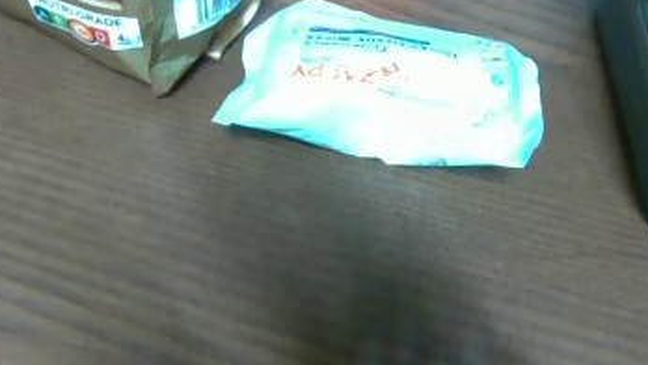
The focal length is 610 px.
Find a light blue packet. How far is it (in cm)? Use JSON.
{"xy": [406, 94], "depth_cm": 23.5}
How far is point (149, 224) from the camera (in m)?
0.222
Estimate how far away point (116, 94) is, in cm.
25.5
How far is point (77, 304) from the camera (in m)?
0.202
